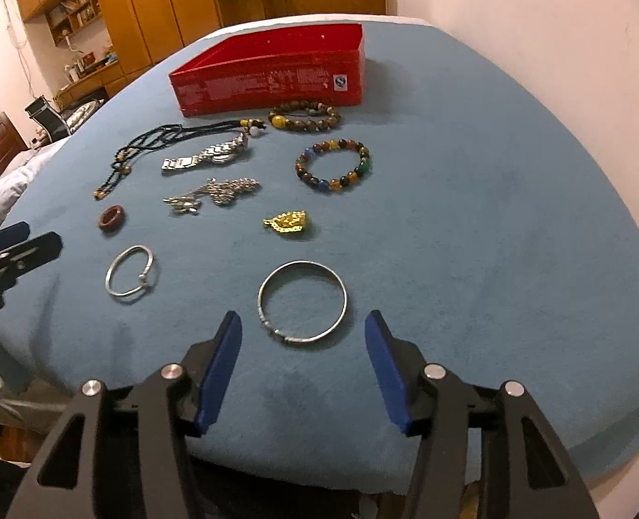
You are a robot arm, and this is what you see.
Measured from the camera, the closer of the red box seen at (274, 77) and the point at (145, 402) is the point at (145, 402).
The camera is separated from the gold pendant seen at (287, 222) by 19 cm.
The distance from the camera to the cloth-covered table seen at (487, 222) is 18 cm.
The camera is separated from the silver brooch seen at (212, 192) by 21 cm.
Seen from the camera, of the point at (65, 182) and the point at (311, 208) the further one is the point at (65, 182).
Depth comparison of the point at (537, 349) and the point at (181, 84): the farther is the point at (181, 84).
